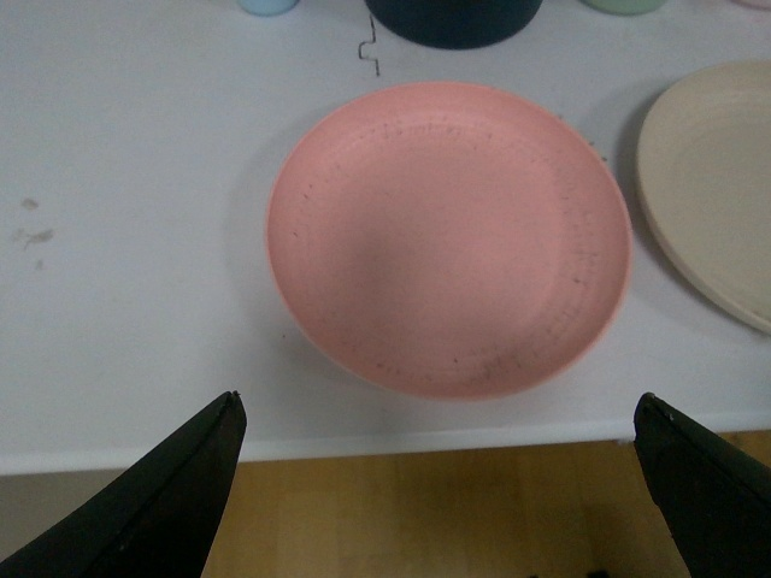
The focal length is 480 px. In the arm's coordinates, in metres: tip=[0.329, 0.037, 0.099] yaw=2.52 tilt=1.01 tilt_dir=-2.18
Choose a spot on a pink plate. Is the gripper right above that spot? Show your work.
Pink plate: pixel (451, 237)
Where the gripper would land: (384, 530)
Gap right in the image ≈ 0.035 m
Gap up in the image ≈ 0.158 m
Image right, in the arm's axes = (cos(yaw), sin(yaw)) = (cos(2.52), sin(2.52)) = (-0.813, 0.582)
Image up, in the arm's axes = (-sin(yaw), cos(yaw)) = (-0.582, -0.813)
Move = gap right · image right + gap up · image up = 0.035 · (-0.813, 0.582) + 0.158 · (-0.582, -0.813) = (-0.120, -0.108) m
Target = tip + move = (0.329, 0.037) + (-0.120, -0.108) = (0.209, -0.071) m
Distance to move = √((-0.120)² + (-0.108)²) = 0.161 m
Lined up (within 0.02 m)? 0.161 ≥ 0.02, so no
